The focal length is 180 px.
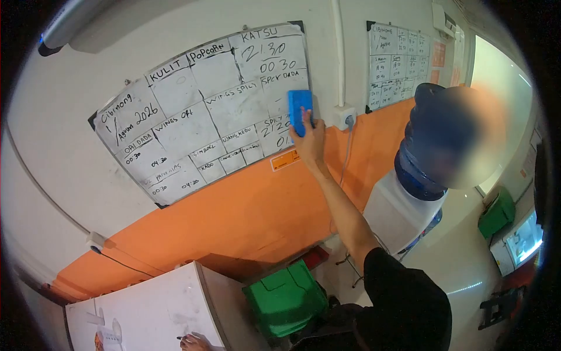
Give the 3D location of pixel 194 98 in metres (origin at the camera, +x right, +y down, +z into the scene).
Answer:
(-0.191, -0.203, 0.366)

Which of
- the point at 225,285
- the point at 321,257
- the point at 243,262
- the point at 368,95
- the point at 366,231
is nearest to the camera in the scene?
the point at 366,231

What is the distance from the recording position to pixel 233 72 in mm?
362

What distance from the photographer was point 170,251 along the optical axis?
697mm

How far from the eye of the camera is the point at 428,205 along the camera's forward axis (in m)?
0.512

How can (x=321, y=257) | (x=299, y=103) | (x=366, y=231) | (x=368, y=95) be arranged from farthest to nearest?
1. (x=321, y=257)
2. (x=368, y=95)
3. (x=299, y=103)
4. (x=366, y=231)

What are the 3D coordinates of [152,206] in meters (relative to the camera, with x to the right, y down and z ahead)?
(-0.415, 0.078, 0.509)

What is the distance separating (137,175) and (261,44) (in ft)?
1.605

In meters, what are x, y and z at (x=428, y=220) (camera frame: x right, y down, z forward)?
(0.652, 0.158, 0.536)

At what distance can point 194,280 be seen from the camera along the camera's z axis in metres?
0.661

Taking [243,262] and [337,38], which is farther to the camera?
[243,262]

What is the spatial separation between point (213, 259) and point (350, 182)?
0.955 metres

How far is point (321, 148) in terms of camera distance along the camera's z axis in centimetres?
46.7

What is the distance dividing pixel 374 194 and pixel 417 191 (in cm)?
21.1

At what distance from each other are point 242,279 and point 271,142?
119.1cm

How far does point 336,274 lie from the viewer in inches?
50.04

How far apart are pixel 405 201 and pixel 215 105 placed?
2.389 feet

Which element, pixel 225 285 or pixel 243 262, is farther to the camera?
pixel 243 262

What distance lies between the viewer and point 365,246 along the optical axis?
0.350 m

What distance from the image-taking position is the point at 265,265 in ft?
4.245

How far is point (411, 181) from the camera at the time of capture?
0.508m

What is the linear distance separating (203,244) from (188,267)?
0.142 meters

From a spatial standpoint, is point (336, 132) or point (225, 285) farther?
point (225, 285)
